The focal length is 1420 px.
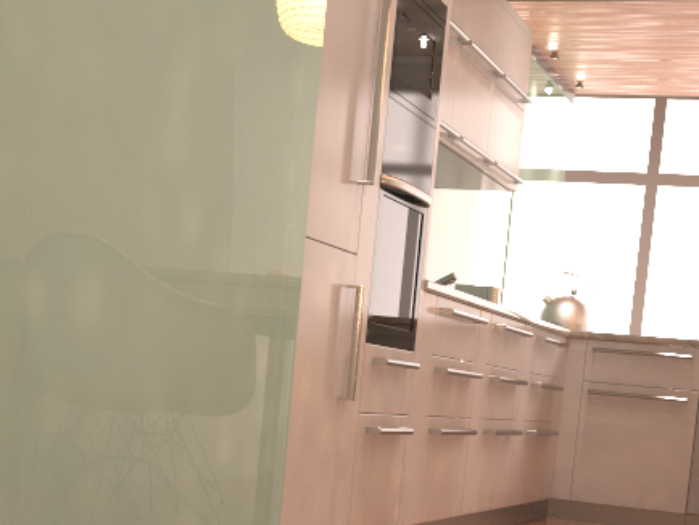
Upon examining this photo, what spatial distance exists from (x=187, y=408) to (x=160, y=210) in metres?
0.18

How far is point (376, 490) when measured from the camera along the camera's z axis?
4331 millimetres

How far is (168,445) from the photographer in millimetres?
1203

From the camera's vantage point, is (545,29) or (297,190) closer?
(297,190)

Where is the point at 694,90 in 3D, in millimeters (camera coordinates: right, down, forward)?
(2214, -1072, 9458)

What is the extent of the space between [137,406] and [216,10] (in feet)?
1.13

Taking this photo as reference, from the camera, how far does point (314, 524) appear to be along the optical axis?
386 cm

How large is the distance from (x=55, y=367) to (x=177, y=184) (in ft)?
0.75

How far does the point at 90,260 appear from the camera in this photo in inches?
42.5

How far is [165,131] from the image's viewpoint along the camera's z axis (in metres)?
1.18

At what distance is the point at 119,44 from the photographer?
1.11 m

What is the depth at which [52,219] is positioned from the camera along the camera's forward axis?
1028mm

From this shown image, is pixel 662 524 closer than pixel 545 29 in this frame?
Yes

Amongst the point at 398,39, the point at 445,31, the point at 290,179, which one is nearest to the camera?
the point at 290,179

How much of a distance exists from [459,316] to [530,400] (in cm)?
140

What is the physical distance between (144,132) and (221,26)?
163 millimetres

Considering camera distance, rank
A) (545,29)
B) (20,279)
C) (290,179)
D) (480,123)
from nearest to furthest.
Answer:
(20,279) → (290,179) → (480,123) → (545,29)

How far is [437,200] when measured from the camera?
7.07m

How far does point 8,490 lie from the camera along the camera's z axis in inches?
38.7

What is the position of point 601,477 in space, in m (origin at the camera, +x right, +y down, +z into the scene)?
(1.20, 1.01, 6.67)

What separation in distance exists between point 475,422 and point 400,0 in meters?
1.75

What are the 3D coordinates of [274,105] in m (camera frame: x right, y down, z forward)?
(-0.07, -0.14, 1.38)

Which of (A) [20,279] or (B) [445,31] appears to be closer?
(A) [20,279]
